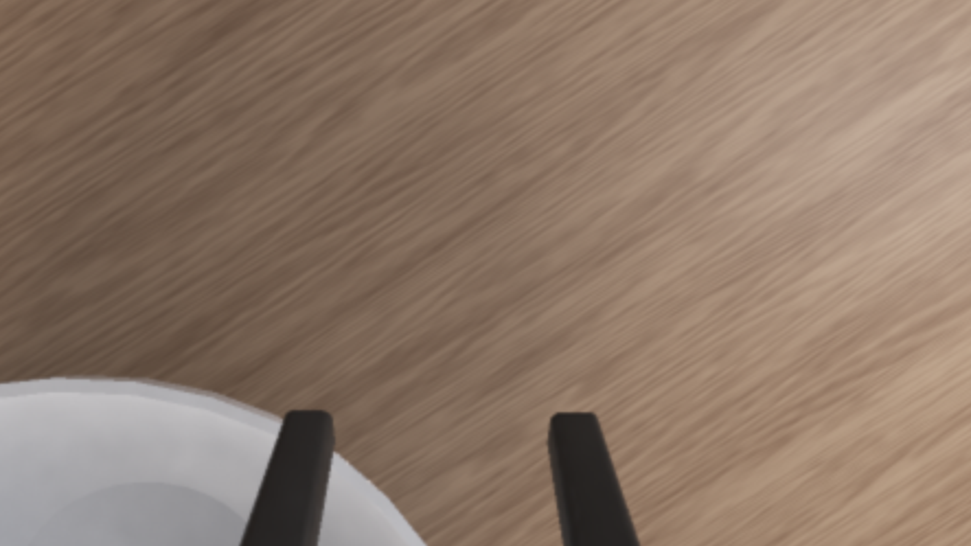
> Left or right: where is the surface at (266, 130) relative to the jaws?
left
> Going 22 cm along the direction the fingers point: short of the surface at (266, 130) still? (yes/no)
no
